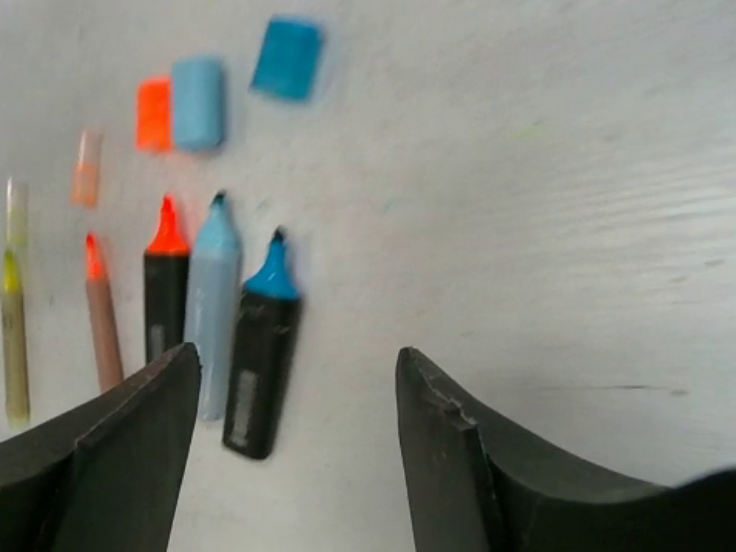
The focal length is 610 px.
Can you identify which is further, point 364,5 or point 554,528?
point 364,5

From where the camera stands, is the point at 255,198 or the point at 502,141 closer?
the point at 502,141

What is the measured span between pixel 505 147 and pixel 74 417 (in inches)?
6.62

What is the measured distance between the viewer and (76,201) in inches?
12.57

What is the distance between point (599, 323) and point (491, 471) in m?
0.135

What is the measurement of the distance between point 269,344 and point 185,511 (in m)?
0.105

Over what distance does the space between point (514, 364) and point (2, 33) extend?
14.10 inches

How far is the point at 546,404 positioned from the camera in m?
0.207

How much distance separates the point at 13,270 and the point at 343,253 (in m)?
0.221

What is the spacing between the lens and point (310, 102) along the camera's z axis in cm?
25.2

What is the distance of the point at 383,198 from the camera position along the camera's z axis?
236 millimetres

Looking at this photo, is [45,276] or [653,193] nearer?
[653,193]

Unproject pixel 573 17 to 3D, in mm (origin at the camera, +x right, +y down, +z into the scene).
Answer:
(67, -85, 206)

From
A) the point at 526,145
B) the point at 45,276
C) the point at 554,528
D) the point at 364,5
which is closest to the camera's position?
the point at 554,528

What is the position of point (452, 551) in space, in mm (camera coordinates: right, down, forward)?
(13, 41, 90)

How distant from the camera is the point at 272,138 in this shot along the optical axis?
26.1cm

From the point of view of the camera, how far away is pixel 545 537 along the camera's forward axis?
5.5 cm

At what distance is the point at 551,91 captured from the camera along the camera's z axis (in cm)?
20.9

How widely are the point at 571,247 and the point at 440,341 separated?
5.6cm

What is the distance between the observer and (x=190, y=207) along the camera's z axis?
281 millimetres

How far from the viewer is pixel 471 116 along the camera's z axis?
221mm

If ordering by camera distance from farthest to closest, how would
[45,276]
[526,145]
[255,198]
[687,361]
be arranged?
[45,276]
[255,198]
[526,145]
[687,361]

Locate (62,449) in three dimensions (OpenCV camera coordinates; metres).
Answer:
(-0.043, 0.024, 0.080)
